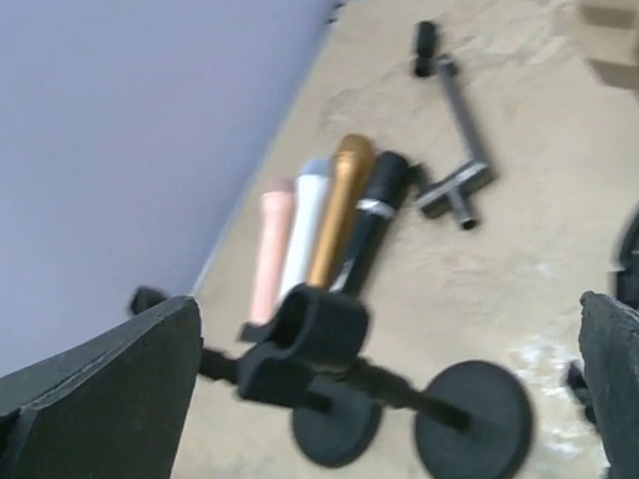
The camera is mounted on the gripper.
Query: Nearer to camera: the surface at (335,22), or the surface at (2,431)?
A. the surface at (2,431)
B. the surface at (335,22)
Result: A. the surface at (2,431)
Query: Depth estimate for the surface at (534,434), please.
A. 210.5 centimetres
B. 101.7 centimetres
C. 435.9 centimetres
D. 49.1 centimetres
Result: D. 49.1 centimetres
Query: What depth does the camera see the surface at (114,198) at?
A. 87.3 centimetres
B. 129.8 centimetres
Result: A. 87.3 centimetres
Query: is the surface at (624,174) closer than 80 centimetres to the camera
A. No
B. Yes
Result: B. Yes
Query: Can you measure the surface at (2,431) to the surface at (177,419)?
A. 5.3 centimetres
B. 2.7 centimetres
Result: A. 5.3 centimetres
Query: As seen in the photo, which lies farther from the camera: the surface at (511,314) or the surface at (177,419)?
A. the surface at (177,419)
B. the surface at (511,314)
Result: B. the surface at (511,314)
